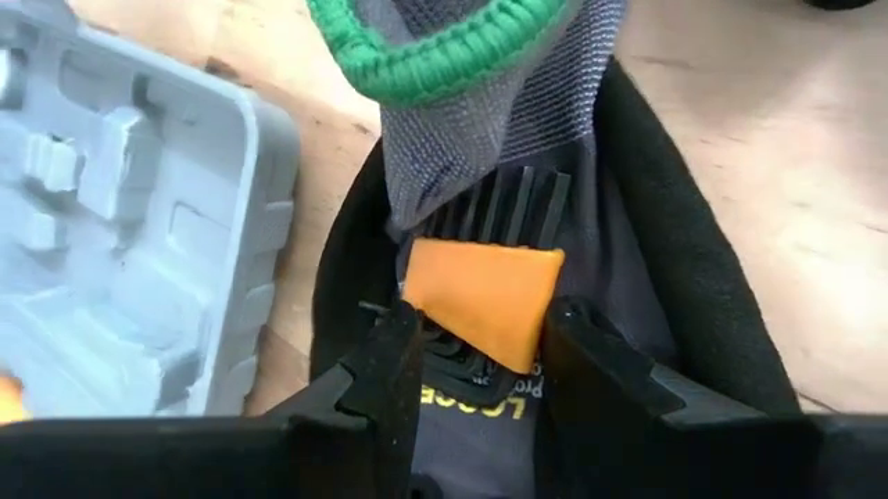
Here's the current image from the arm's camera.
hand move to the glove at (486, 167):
left by 0.2 centimeters, then up by 3.9 centimeters, then back by 0.4 centimeters
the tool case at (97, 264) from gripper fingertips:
15.9 centimeters
